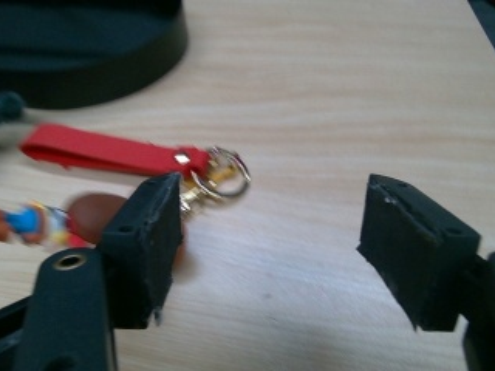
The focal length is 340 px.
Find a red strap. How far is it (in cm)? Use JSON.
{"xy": [61, 144], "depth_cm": 17.8}
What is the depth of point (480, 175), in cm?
17.2
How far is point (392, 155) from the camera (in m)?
0.18
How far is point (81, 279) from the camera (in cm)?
6.0
